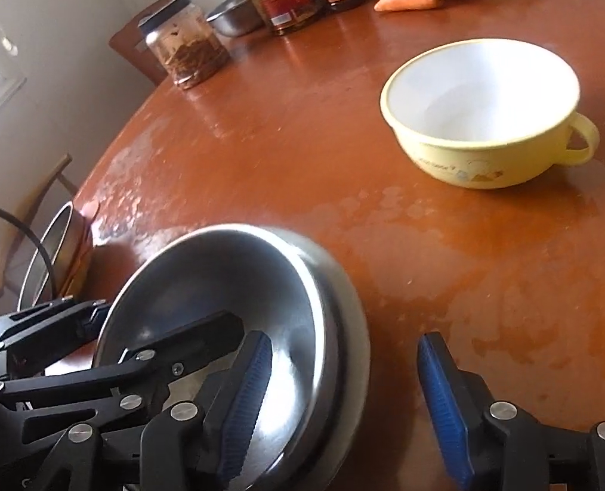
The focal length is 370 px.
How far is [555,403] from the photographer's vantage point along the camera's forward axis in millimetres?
112

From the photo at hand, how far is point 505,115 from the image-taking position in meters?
0.198

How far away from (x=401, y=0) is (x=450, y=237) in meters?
0.342

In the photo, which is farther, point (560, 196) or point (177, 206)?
point (177, 206)

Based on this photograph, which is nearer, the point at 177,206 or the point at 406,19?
the point at 177,206

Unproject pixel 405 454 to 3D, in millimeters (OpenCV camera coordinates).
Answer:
(40, 87, 131)

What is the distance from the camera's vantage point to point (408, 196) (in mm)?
208

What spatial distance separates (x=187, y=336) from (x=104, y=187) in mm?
410

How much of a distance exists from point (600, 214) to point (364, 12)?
0.414 metres

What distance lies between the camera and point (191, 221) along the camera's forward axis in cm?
29.6

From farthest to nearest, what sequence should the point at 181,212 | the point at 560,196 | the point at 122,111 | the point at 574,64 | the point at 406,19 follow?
1. the point at 122,111
2. the point at 406,19
3. the point at 181,212
4. the point at 574,64
5. the point at 560,196

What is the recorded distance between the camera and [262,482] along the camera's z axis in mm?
91

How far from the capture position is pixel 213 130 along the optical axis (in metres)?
0.380

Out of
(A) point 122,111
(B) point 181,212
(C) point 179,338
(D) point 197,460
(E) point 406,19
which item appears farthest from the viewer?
(A) point 122,111

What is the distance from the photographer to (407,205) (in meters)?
0.204

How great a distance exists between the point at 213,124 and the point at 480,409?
0.390 meters

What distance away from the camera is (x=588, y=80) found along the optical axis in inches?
7.59

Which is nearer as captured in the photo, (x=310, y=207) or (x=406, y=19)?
(x=310, y=207)

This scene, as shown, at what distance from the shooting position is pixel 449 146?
0.501ft

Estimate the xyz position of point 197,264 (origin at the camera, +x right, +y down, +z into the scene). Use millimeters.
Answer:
(-51, 9, 172)

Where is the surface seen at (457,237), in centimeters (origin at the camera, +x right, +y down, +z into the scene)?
(8.0, -0.4, 17.8)

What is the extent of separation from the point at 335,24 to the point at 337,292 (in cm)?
44.0

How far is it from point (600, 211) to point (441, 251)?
0.299 feet
